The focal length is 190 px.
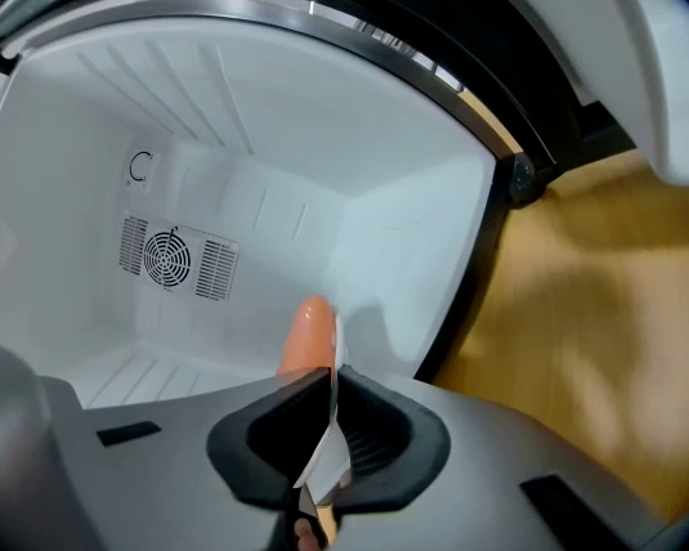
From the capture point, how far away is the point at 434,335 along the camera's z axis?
0.11m

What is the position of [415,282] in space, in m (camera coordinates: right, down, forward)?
(0.050, 0.005, 0.132)

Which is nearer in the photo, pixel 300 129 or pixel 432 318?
pixel 432 318

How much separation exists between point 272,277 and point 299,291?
0.156ft

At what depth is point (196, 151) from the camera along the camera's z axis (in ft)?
0.66

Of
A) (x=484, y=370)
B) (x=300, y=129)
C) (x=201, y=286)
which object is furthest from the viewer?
(x=201, y=286)

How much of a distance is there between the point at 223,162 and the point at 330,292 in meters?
0.24

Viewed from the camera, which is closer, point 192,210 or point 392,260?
point 392,260

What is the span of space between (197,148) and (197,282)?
197mm

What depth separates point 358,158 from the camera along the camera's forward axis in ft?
0.53

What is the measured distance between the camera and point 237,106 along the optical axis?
109 millimetres

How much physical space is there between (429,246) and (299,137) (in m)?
0.14

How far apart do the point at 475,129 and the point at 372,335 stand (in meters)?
0.16

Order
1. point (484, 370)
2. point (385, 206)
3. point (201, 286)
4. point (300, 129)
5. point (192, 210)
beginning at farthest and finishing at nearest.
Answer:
point (201, 286), point (192, 210), point (385, 206), point (300, 129), point (484, 370)

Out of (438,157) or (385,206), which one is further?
(385,206)

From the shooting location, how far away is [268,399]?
0.216ft

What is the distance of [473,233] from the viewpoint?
0.10 m

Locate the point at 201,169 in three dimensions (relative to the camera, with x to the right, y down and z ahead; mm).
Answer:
(-200, -149, 213)

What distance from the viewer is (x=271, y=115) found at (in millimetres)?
119

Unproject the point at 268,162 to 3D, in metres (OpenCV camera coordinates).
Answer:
(-0.103, -0.154, 0.232)

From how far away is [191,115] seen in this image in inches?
4.86

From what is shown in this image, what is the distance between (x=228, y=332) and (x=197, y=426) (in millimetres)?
284

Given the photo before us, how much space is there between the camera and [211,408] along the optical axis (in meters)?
0.05
